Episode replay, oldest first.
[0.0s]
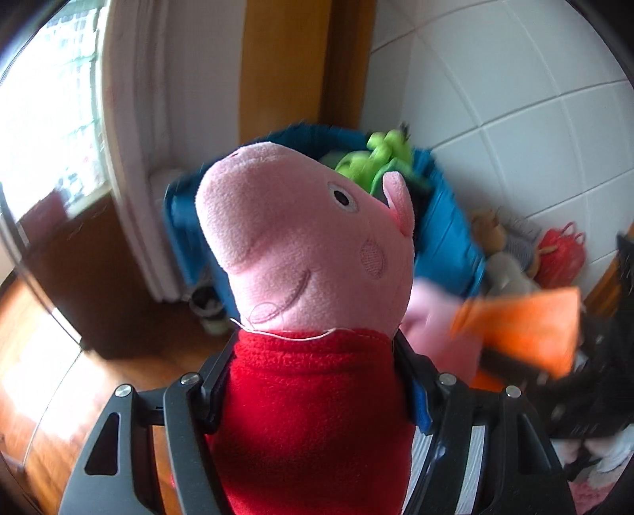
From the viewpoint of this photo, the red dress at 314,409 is 6.6 cm away.
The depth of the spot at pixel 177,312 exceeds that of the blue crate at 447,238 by 100.5 cm.
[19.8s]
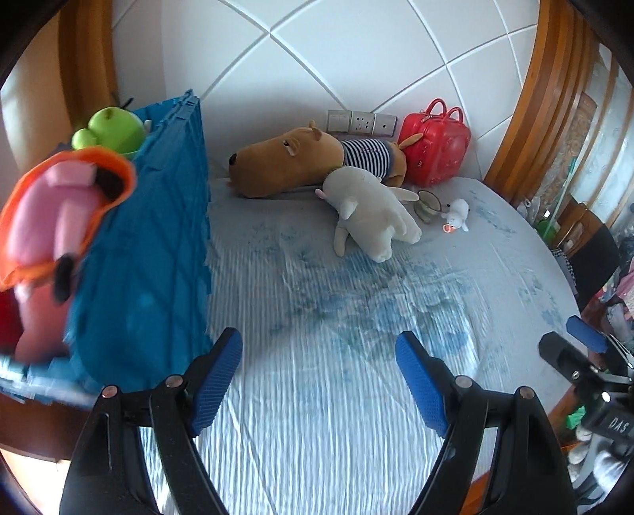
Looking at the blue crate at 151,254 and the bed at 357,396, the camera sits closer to the blue crate.
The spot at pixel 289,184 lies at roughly 56.9 cm from the camera.
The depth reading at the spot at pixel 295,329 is 41.0 cm.
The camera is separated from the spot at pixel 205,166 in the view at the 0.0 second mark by 33.1 cm.
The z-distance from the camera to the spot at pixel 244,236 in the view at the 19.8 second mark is 52.9 cm.
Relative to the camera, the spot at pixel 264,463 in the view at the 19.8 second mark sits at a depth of 26.7 cm.
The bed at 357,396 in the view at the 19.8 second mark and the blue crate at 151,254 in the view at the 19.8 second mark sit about 34.7 cm from each other.
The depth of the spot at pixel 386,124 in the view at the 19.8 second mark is 71.6 cm.
